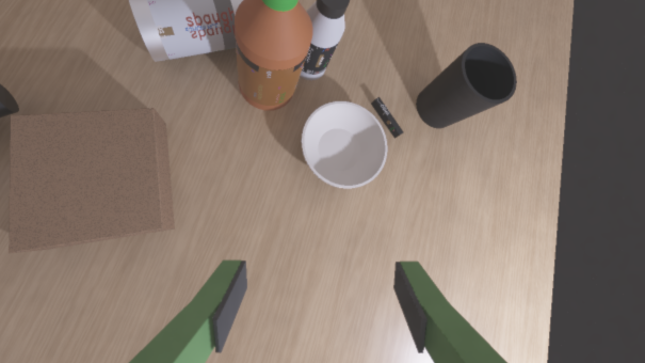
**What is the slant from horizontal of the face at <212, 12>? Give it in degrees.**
about 29 degrees

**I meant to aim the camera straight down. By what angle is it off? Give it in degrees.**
about 17 degrees

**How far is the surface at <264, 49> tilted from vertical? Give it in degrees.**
about 34 degrees

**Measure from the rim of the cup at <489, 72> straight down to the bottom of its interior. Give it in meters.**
about 0.092 meters

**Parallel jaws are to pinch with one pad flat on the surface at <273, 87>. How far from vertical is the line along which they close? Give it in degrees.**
about 90 degrees

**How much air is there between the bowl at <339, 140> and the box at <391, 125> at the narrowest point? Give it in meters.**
about 0.026 meters

